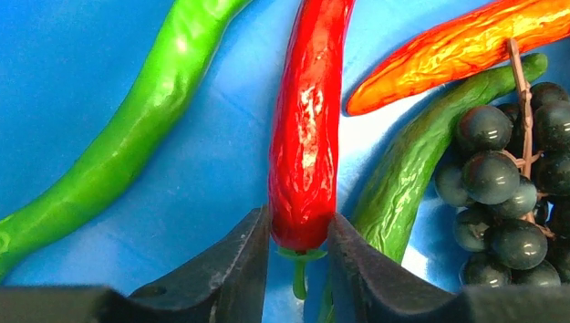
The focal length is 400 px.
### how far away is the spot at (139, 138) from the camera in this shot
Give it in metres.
0.145 m

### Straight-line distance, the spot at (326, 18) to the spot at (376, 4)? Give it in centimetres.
3.8 cm

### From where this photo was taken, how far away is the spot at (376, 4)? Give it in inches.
6.5 in

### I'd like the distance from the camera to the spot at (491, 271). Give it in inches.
5.6 in

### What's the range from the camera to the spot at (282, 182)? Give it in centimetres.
13.8 cm

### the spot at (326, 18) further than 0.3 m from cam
nope

